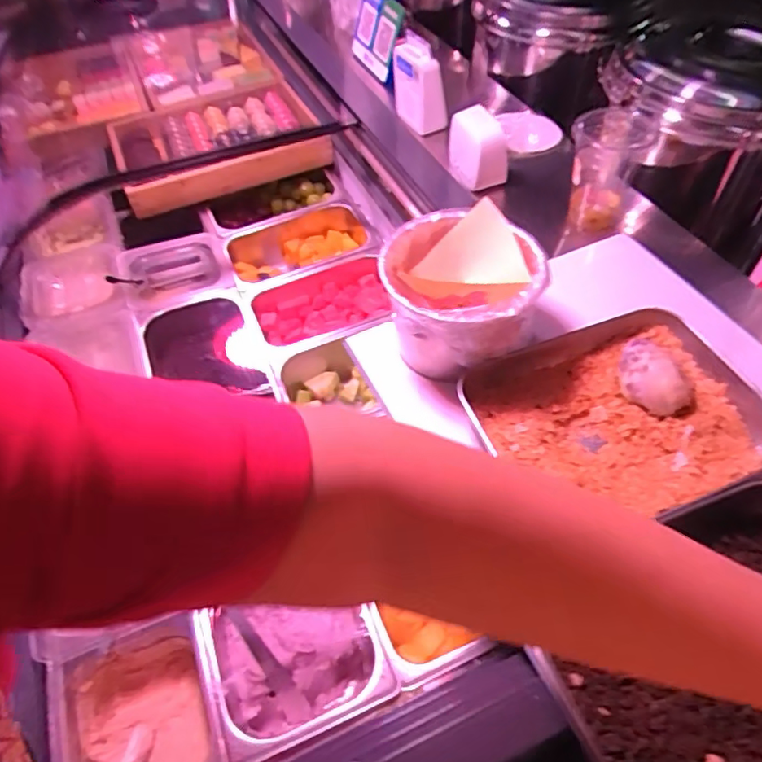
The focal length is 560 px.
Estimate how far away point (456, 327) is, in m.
0.529
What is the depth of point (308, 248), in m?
0.998
